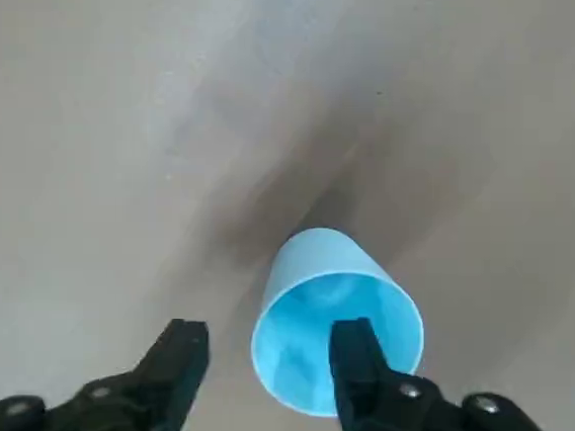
Quick check: how far is the spot at pixel (25, 71) from the spot at pixel (176, 164) in centimeters?
The distance from the spot at pixel (25, 71) to the spot at pixel (176, 164) is 9.2 centimeters.

Find the distance between the spot at pixel (25, 71) and the camera. [centimeters]
The image puts the spot at pixel (25, 71) at a depth of 21.1 centimeters.

How far from the camera would you say the spot at pixel (176, 164) is in centimeters?
The distance between the lens and the spot at pixel (176, 164) is 22.9 centimeters.

Camera distance of the spot at pixel (220, 254) in centimeters?
The spot at pixel (220, 254) sits 24.7 centimeters from the camera.

I want to know how far the spot at pixel (407, 122) is from the camera. [centimeters]
The distance from the camera to the spot at pixel (407, 122) is 22.8 centimeters.

Please tell me the depth of the spot at pixel (219, 59) as seen from the camera. [centimeters]
Relative to the camera, the spot at pixel (219, 59) sits at a depth of 21.4 centimeters.

